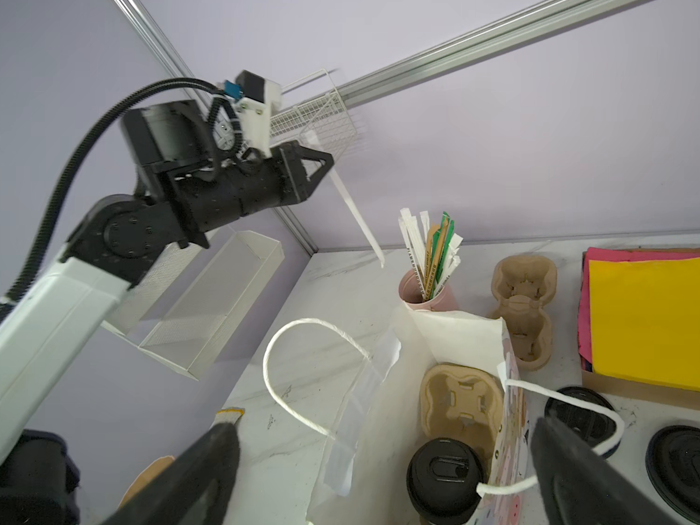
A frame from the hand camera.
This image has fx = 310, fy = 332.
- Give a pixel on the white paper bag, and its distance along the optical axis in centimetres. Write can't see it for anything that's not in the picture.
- (x=361, y=421), 33 centimetres
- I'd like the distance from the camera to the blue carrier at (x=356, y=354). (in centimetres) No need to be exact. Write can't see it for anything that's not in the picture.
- can't see it
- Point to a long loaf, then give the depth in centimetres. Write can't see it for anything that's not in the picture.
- can't see it
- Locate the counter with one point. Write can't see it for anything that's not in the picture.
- (x=318, y=286)
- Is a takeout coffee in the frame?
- yes
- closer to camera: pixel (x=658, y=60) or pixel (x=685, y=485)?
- pixel (x=685, y=485)
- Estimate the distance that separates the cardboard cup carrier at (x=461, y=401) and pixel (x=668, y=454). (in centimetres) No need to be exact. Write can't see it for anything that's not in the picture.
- 23 centimetres
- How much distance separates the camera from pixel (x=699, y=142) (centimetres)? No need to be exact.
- 41 centimetres
